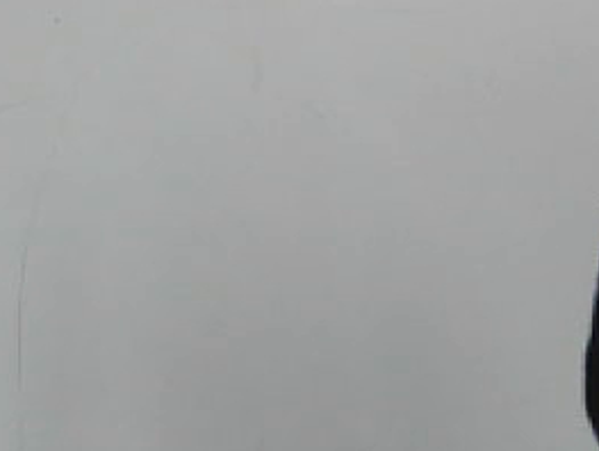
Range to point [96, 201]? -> 43.0 cm
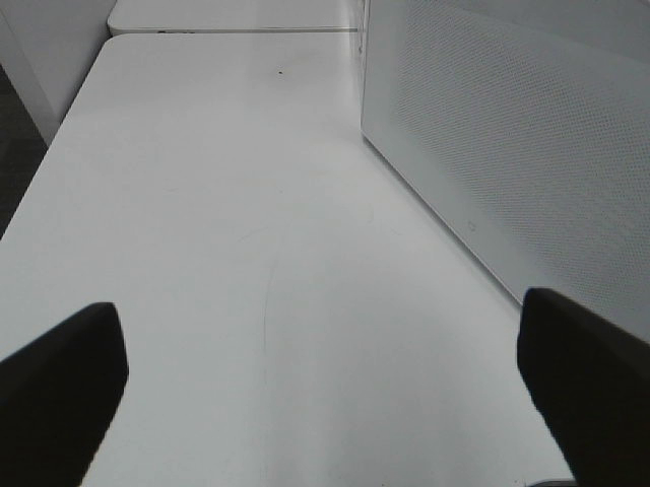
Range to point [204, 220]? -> 47.5 cm
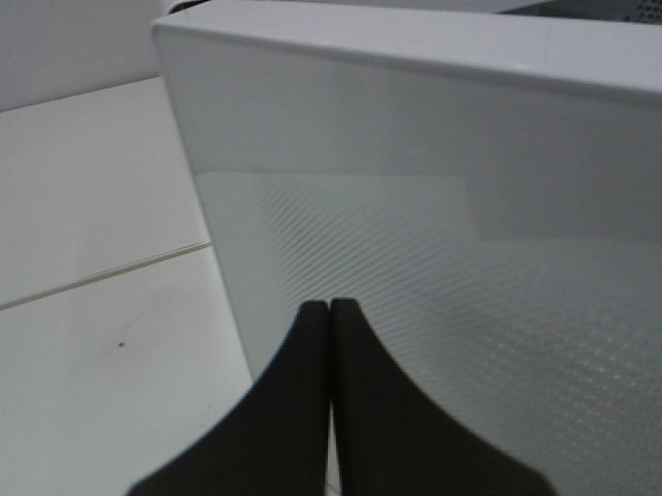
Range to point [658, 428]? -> 11.9 cm
